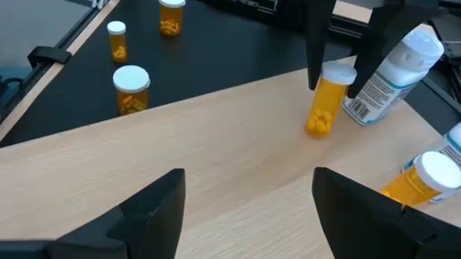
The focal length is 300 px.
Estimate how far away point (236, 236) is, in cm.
19.8
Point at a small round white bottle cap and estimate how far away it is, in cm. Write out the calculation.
Location: (131, 81)
Edge pixels: (113, 79), (149, 79)
Size in the image = 149 − 113 = 36 px
Physical size ≈ 4.5 cm
Distance from the camera = focal length × physical size ÷ size in the image = 300 × 4.5 ÷ 36 = 37.5 cm
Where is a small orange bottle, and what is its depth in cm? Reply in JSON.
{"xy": [340, 73], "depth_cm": 22.7}
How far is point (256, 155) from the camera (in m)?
0.242
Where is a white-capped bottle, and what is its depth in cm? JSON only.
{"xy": [409, 61], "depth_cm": 23.2}
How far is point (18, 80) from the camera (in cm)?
42.2
